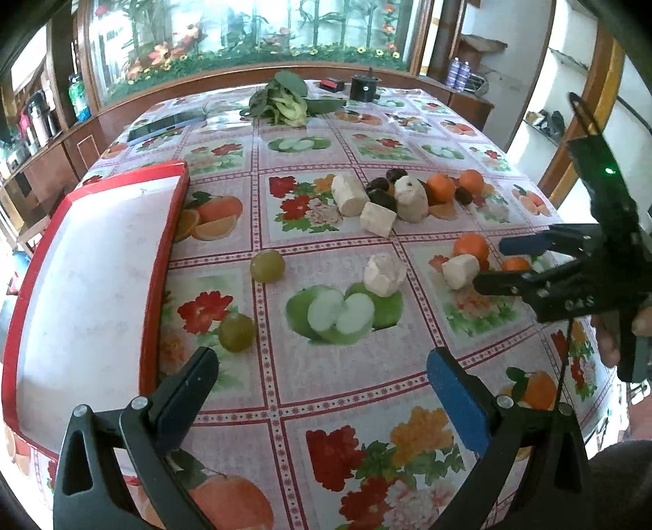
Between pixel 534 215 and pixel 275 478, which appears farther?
pixel 534 215

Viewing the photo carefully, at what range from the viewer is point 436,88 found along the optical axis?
1020 millimetres

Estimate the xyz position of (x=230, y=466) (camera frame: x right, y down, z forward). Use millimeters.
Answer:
(-53, 108, 105)

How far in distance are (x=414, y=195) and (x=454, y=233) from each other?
64 mm

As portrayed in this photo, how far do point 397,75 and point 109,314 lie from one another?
5.008 ft

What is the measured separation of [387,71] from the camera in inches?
39.02

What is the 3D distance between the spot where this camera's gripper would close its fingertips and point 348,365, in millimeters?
33

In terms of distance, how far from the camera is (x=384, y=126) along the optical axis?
0.375m

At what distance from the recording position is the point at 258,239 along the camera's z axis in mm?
204

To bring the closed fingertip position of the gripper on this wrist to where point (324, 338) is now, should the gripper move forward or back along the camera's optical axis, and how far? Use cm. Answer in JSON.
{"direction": "forward", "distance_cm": 3.0}

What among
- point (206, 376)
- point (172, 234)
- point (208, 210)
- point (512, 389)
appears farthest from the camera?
point (208, 210)

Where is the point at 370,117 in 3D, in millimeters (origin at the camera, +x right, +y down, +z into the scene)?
(88, -295, 397)

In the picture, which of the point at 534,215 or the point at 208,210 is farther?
the point at 534,215

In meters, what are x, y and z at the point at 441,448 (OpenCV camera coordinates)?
(0.073, 0.107, 0.116)

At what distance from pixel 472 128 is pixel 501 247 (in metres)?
0.404

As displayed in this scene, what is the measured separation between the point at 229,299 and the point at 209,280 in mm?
25

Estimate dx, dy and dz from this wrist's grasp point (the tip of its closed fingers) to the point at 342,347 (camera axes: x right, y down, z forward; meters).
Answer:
(0.012, 0.012, 0.027)

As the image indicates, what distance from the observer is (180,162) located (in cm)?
22.1

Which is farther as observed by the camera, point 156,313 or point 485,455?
point 156,313

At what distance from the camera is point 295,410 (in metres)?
0.131

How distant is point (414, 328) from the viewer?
0.169 meters

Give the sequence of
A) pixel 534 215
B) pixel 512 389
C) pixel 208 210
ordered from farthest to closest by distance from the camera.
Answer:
pixel 534 215 → pixel 208 210 → pixel 512 389

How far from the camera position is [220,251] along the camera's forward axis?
194mm

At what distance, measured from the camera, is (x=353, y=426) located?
126 mm

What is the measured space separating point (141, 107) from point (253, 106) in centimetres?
102.8

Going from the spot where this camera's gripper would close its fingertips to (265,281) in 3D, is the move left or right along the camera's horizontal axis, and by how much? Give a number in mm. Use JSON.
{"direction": "left", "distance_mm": 40}
